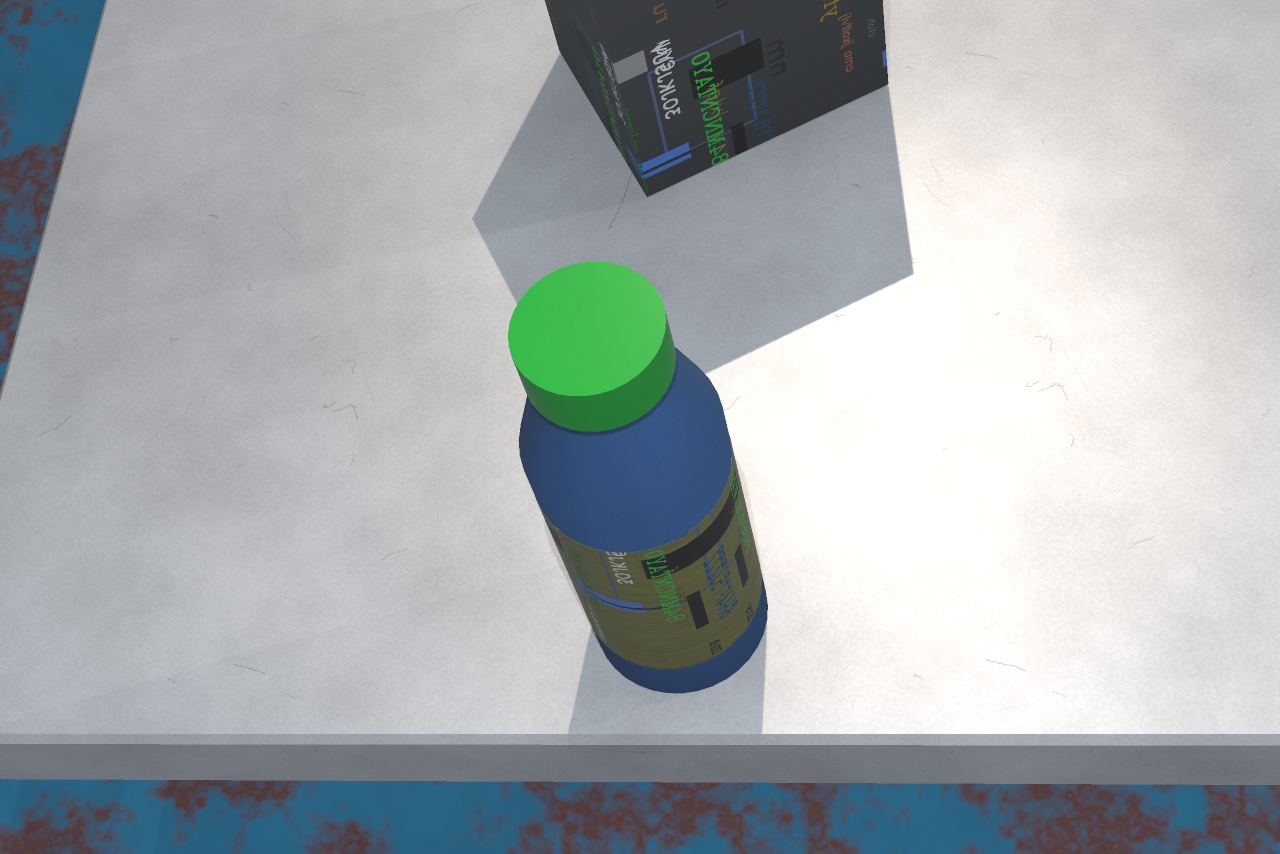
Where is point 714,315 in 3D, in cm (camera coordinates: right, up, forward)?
(2.0, 3.0, 50.1)

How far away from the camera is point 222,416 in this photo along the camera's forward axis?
1.673 feet

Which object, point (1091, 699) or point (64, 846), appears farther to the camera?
point (64, 846)

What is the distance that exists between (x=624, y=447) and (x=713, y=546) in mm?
46

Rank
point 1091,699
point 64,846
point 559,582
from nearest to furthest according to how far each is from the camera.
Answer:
point 1091,699
point 559,582
point 64,846

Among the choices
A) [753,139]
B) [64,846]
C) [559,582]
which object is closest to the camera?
[559,582]

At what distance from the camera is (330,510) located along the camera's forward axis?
49.0 cm

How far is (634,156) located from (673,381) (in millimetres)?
163

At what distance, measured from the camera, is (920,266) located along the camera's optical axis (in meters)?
0.499

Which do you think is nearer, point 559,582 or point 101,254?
point 559,582

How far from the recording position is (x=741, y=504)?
1.332 ft

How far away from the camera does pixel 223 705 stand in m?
0.466

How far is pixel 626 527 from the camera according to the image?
0.375 meters

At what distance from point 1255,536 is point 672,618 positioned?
143 millimetres

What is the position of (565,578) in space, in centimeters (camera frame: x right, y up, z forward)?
(-1.9, -3.8, 46.9)

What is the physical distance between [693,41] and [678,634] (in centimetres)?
15.8

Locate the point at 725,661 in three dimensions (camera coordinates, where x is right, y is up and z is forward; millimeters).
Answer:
(20, -55, 441)

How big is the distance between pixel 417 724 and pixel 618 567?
9.2 cm

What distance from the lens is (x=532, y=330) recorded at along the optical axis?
35.2 centimetres

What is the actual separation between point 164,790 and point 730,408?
901mm

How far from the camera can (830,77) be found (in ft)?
1.697

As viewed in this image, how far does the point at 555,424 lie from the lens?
361mm
